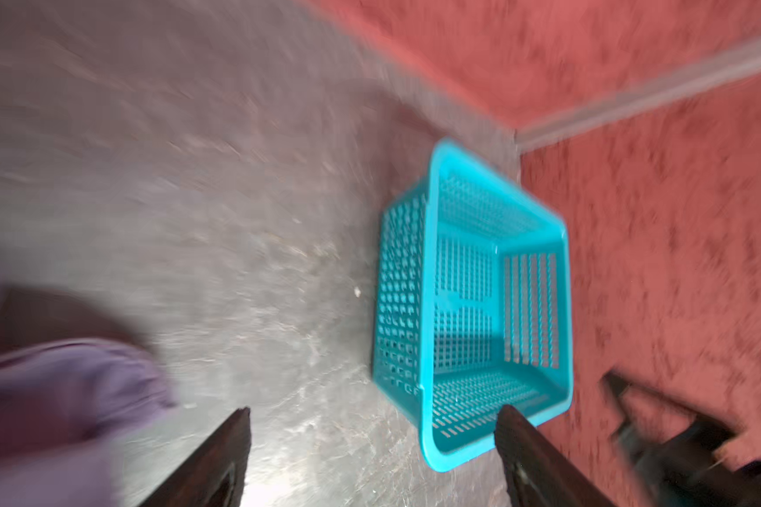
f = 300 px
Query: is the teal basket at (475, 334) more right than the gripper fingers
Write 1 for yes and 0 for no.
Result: 1
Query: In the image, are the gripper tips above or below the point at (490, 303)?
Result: below
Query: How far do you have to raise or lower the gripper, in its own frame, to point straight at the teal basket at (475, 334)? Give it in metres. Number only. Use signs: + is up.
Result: -0.229
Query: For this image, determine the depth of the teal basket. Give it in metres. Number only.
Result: 0.468
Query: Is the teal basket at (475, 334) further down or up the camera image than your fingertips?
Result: up
